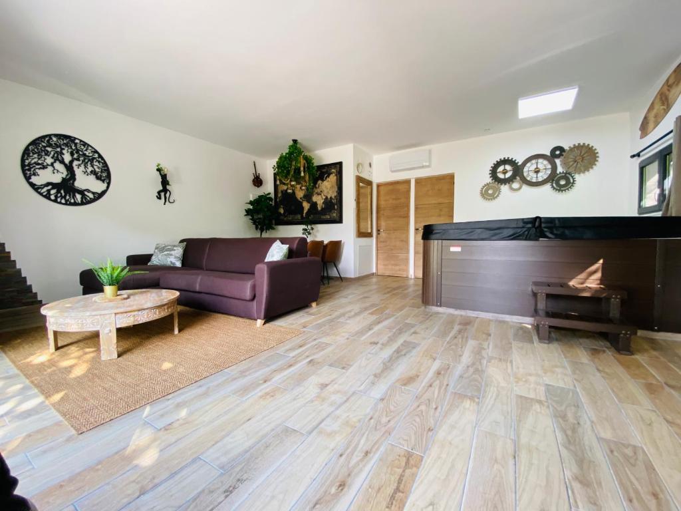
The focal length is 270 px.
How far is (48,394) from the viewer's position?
4.87 ft

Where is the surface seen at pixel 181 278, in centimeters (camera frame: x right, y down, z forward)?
(-182, 26, 304)

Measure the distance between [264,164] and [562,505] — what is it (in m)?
6.44

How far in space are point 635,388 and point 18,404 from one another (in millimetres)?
3354

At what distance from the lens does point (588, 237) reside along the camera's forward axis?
7.42 ft

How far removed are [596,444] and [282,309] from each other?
7.75 ft

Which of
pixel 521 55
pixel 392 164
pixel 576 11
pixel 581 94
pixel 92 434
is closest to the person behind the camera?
pixel 92 434

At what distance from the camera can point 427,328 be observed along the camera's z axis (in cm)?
246

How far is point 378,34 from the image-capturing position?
2.28m

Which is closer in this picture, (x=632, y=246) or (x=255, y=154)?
(x=632, y=246)

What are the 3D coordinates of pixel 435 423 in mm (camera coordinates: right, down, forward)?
(441, 776, 1226)

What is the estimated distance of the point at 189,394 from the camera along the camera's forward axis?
149cm

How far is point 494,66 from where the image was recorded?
2.72 metres

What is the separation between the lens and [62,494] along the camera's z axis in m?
0.90

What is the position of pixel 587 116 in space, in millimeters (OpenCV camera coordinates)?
(3573, -2015, 3838)

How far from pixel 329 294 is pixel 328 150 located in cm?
298

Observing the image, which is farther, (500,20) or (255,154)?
(255,154)

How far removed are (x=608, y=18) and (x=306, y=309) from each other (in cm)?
375

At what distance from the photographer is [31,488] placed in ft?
3.04

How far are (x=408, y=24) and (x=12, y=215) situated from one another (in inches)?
180

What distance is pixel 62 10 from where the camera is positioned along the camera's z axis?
2037 mm

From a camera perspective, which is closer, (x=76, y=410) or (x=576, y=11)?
(x=76, y=410)

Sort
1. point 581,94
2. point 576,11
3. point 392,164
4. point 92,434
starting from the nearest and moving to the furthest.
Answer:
1. point 92,434
2. point 576,11
3. point 581,94
4. point 392,164
